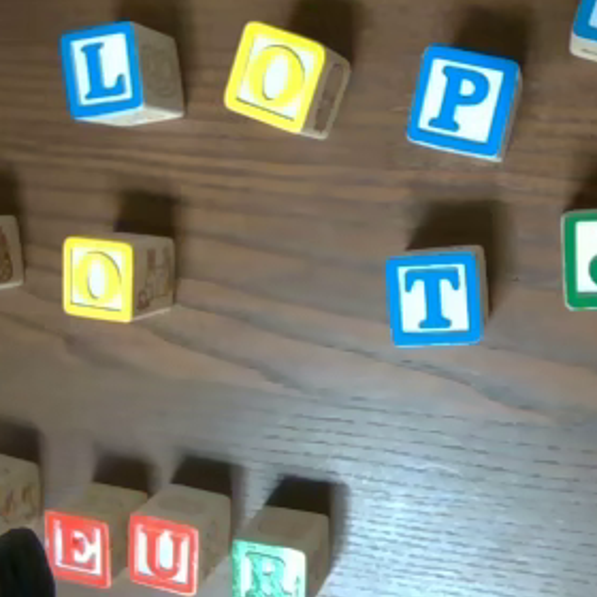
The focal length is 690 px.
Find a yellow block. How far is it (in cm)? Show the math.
Position in the image: (280, 60)
Edge pixels: (261, 119), (289, 34)
Size in the image = √((289 - 261)² + (119 - 34)²) = 89 px
Physical size ≈ 2.9 cm
Distance = focal length × physical size / size in the image = 690 × 2.9 / 89 = 22.5 cm
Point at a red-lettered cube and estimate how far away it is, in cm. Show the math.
Position in the image: (84, 523)
Edge pixels: (78, 583), (100, 484)
Size in the image = √((100 - 78)² + (583 - 484)²) = 101 px
Physical size ≈ 4.1 cm
Distance = focal length × physical size / size in the image = 690 × 4.1 / 101 = 28.0 cm
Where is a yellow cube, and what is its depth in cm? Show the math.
Position in the image: (118, 265)
Edge pixels: (62, 278), (173, 278)
Size in the image = 173 - 62 = 111 px
Physical size ≈ 4.1 cm
Distance = focal length × physical size / size in the image = 690 × 4.1 / 111 = 25.5 cm
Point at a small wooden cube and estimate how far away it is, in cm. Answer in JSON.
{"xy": [280, 561], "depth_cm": 25.9}
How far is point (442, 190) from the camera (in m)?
0.251
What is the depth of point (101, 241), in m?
0.255
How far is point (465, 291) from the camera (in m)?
0.225
